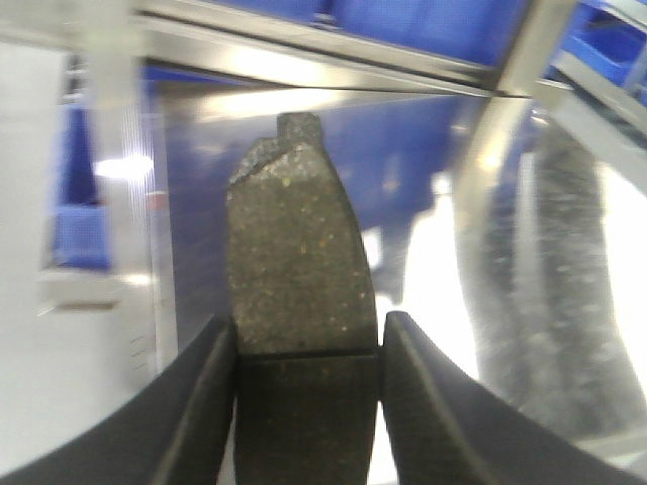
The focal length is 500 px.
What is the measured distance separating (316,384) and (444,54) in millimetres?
834

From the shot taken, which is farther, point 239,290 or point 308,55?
point 308,55

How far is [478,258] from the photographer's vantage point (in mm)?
497

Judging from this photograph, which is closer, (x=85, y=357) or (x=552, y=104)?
(x=552, y=104)

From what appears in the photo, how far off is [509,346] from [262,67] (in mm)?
471

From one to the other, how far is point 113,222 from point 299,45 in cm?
38.5

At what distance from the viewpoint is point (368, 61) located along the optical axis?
768 mm

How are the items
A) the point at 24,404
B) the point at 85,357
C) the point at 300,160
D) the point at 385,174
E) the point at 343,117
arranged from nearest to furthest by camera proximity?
the point at 300,160 → the point at 385,174 → the point at 343,117 → the point at 24,404 → the point at 85,357

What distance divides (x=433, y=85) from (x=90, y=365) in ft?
3.45

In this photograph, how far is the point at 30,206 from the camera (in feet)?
5.42

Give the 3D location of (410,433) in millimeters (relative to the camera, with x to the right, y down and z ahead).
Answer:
(18, 38, 90)

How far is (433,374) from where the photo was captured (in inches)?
3.49

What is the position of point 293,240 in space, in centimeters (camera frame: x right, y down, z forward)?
(-0.4, 0.5, 11.1)

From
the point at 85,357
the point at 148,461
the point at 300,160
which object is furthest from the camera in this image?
the point at 85,357

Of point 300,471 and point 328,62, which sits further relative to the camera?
point 328,62

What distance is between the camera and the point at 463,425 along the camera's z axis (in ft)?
0.24

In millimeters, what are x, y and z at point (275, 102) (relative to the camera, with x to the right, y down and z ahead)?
(-47, -157, 661)

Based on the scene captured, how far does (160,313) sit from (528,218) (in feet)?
1.35

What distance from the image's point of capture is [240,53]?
25.96 inches

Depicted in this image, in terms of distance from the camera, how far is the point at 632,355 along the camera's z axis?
43.7cm

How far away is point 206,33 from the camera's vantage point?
2.109 feet

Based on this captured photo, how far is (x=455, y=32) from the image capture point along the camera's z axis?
82.7cm
